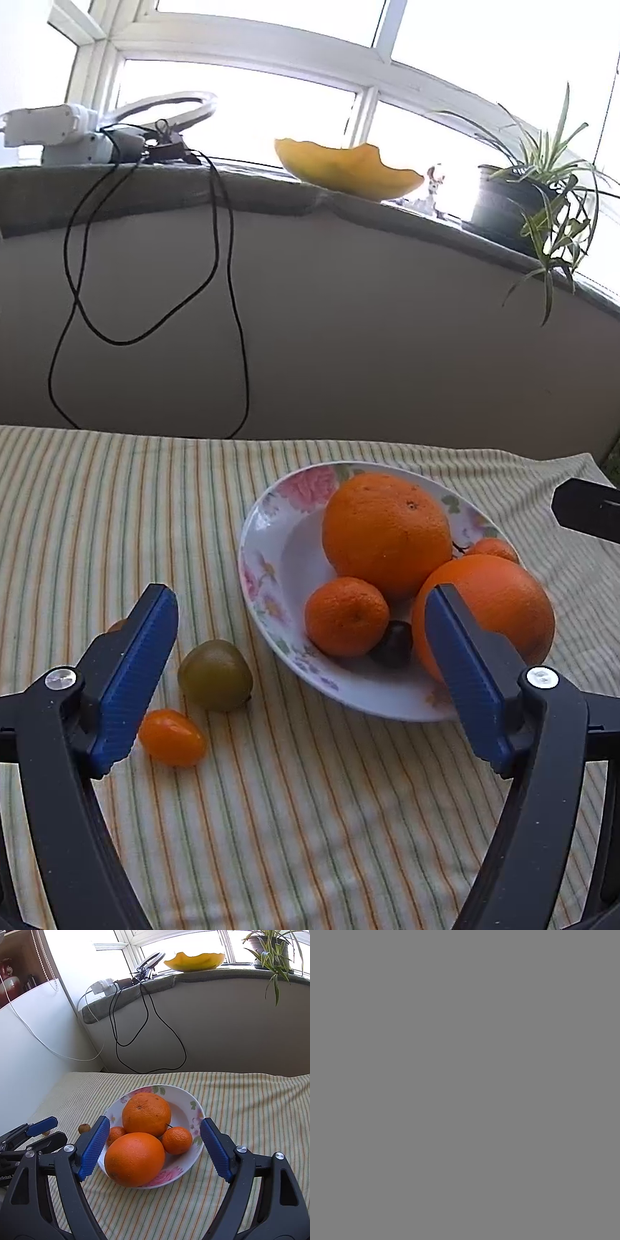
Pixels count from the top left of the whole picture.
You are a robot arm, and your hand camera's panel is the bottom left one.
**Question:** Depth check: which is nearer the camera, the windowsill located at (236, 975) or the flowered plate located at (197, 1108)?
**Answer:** flowered plate

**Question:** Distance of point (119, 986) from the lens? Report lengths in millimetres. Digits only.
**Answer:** 446

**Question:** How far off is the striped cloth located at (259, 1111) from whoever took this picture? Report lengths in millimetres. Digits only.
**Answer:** 191

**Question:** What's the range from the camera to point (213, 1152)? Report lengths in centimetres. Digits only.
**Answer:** 8.4

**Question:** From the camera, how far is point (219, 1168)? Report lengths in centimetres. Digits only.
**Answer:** 7.1

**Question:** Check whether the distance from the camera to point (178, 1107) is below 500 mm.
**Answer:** Yes.

